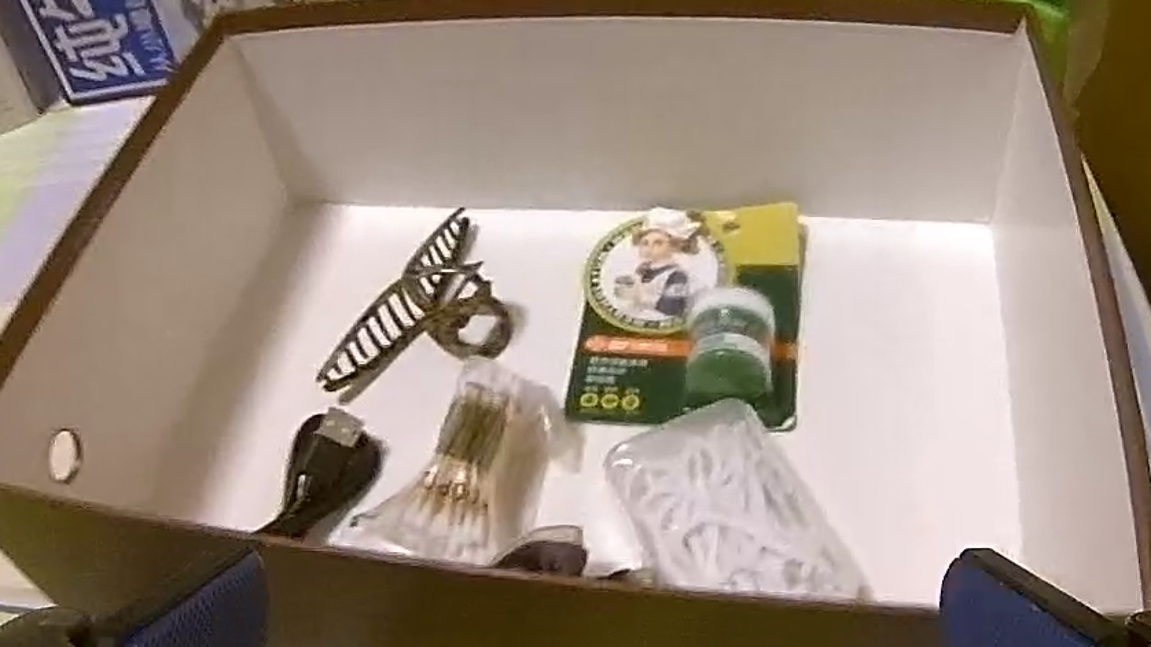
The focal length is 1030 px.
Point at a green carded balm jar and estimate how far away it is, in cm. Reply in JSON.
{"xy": [734, 323], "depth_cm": 38.1}
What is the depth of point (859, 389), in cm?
39.1
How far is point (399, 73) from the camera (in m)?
0.429
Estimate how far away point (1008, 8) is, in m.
0.354
